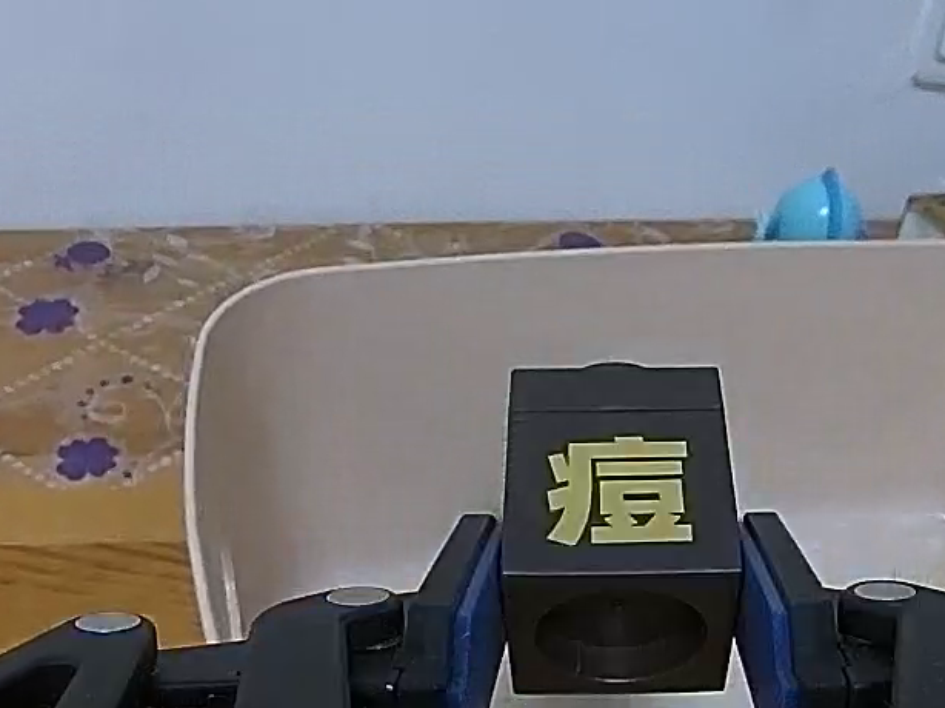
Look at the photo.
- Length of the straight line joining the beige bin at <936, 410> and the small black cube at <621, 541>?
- 29.8 cm
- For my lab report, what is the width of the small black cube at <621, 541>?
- 2.8 cm
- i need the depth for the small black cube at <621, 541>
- 13.3 cm
